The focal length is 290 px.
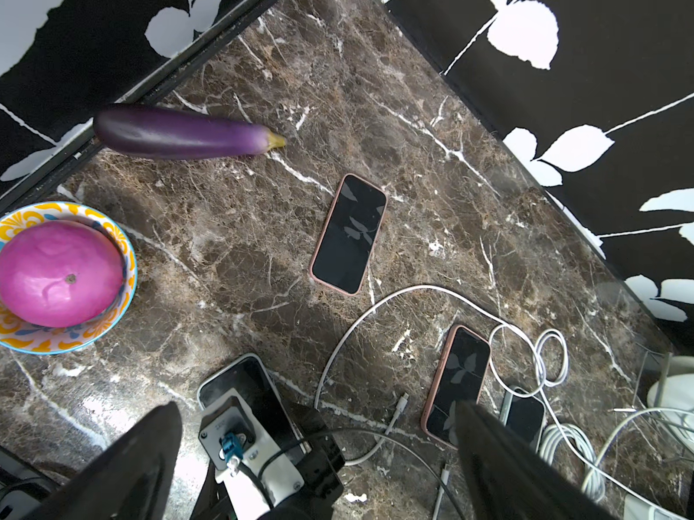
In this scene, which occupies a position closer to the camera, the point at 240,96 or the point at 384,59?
the point at 240,96

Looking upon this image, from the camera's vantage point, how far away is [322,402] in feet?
1.192

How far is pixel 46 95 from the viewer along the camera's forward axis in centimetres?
25.6

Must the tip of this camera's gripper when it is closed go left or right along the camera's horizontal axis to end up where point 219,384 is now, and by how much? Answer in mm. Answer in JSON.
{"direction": "left", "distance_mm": 131}

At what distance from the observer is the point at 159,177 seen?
31.4 centimetres

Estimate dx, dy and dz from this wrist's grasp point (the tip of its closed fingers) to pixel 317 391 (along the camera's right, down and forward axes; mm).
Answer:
(-28, 103, 264)

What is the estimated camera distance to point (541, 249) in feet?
1.851

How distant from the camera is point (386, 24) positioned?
1.586 ft

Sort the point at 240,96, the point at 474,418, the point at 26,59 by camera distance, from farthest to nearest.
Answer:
the point at 240,96 → the point at 26,59 → the point at 474,418

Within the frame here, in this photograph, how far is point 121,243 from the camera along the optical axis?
0.252m

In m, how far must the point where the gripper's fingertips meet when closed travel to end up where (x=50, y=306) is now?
0.252

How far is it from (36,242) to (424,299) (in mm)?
435

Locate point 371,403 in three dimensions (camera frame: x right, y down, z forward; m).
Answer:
(0.030, 0.175, 0.390)

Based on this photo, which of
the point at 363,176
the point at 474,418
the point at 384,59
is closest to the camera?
the point at 474,418

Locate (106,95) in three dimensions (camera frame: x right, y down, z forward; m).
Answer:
(-0.287, -0.184, 0.313)

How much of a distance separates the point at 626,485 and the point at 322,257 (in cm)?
65.7

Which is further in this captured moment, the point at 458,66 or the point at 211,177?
the point at 458,66

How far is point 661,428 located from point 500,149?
588mm

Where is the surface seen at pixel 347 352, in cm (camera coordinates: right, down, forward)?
(-0.2, 11.2, 38.5)

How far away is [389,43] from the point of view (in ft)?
1.581

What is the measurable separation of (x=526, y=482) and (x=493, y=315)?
0.469 meters

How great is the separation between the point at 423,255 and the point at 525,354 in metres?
0.238

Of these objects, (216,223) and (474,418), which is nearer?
(474,418)

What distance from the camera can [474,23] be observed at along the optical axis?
46.3 cm

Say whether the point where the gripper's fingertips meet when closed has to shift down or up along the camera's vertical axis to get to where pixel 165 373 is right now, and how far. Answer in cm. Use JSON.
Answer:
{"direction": "down", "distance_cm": 6.6}

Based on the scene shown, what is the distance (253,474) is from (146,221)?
264 millimetres

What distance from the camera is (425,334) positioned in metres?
0.439
